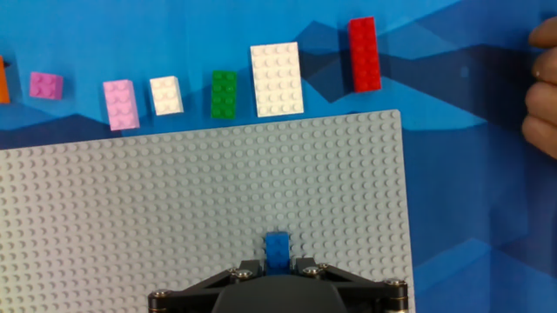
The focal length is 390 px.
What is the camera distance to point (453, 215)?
11.31 inches

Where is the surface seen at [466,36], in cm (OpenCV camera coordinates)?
(12.9, -8.8, 27.4)

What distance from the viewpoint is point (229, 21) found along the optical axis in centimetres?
27.0

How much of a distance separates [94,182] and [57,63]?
0.084 meters

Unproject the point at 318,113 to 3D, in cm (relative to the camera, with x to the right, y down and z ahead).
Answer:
(2.6, -3.4, 27.7)

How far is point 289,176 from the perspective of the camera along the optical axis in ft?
0.923

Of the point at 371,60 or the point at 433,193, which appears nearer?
the point at 371,60

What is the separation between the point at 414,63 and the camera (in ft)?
0.903

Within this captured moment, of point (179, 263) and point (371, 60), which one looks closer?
point (371, 60)

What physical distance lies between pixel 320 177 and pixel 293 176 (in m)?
0.019

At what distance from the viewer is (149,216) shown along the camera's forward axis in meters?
0.281

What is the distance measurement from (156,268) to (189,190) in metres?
0.062

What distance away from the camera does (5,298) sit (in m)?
0.283

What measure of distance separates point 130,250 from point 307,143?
5.87 inches

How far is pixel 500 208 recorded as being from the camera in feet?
0.944

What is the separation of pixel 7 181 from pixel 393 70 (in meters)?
0.281

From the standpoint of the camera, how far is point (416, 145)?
0.923 ft

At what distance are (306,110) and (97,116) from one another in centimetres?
14.6

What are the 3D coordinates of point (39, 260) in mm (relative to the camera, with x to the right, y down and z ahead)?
(-174, 71, 282)

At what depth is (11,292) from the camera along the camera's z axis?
0.929 feet
